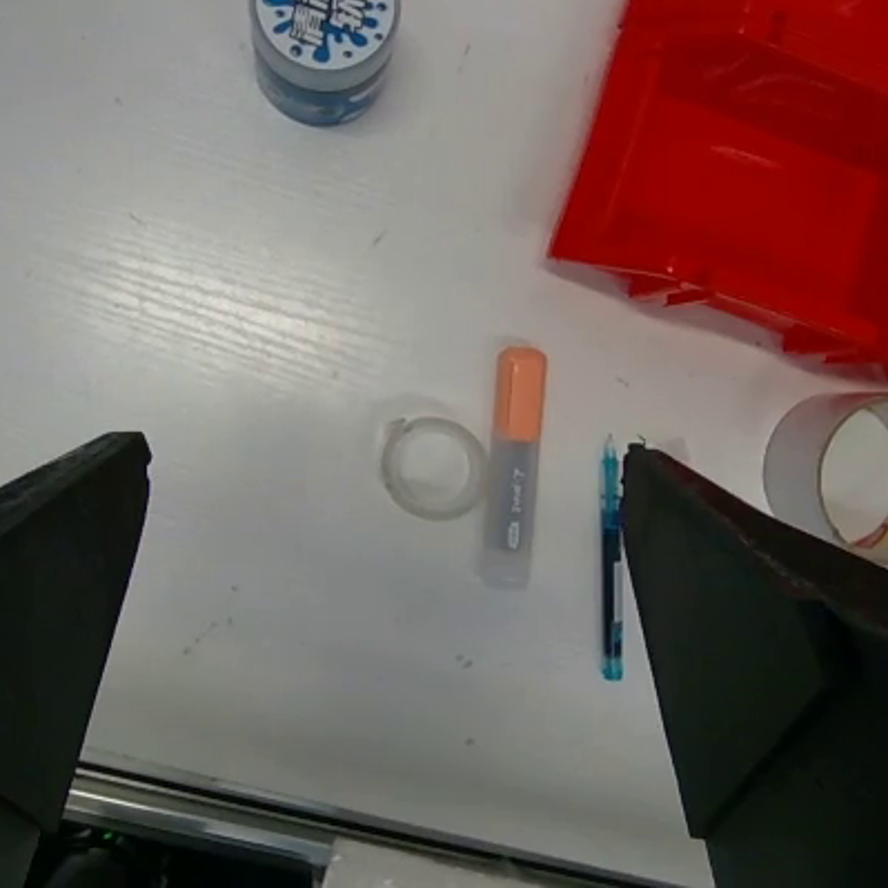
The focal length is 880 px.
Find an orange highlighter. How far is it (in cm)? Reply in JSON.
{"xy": [519, 363], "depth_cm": 42.6}
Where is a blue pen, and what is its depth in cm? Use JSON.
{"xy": [608, 452], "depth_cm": 44.5}
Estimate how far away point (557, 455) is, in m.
0.44
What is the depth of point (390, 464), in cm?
42.1
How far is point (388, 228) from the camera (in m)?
0.43
